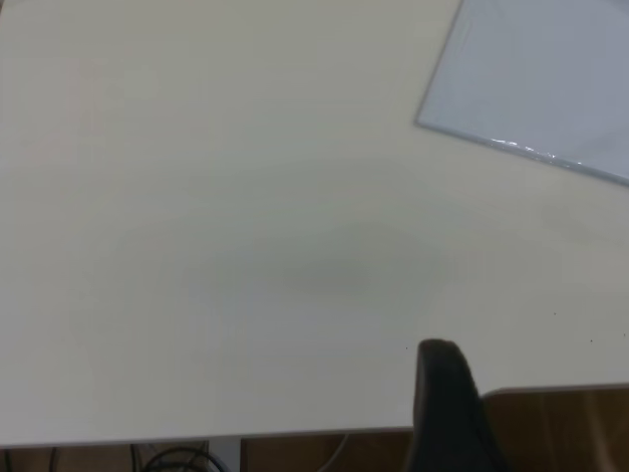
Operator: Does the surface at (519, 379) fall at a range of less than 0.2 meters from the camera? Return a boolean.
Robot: false
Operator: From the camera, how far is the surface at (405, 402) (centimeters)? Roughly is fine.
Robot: 10 centimeters
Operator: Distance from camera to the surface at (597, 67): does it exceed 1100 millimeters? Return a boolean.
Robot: false
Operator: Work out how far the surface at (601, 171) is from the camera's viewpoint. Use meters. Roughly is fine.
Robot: 0.53 meters
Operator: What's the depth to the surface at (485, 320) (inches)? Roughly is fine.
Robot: 19 inches
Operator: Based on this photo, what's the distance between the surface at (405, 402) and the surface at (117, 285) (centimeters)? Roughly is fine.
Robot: 43 centimeters
